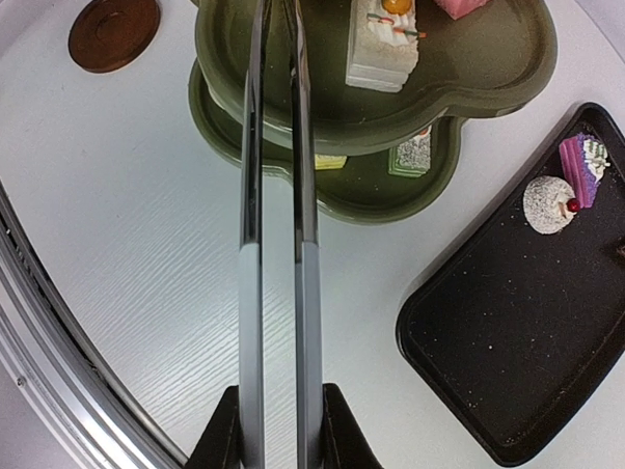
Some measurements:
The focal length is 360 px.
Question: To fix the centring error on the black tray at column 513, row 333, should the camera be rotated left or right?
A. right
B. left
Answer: A. right

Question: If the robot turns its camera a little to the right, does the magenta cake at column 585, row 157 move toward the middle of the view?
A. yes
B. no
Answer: A. yes

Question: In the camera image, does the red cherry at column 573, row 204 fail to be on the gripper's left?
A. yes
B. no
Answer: A. yes

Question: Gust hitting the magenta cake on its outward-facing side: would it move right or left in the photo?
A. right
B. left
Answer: B. left

